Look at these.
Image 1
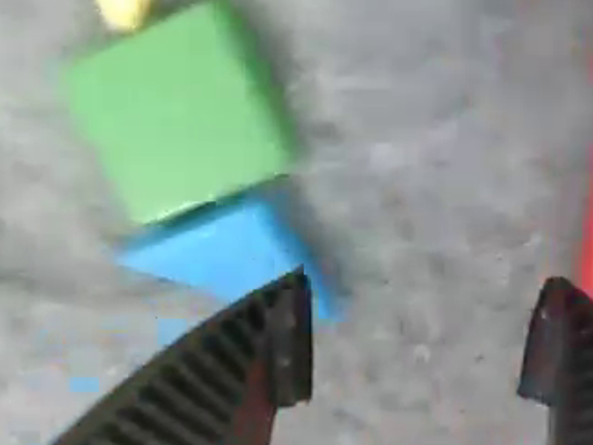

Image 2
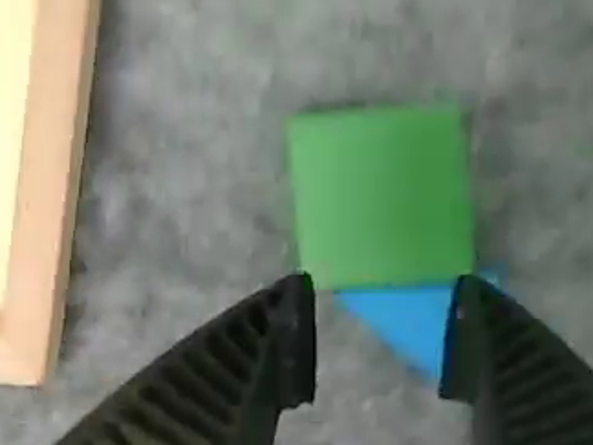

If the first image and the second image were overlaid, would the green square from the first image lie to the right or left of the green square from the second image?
left

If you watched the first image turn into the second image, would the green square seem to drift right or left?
right

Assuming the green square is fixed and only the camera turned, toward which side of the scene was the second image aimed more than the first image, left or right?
left

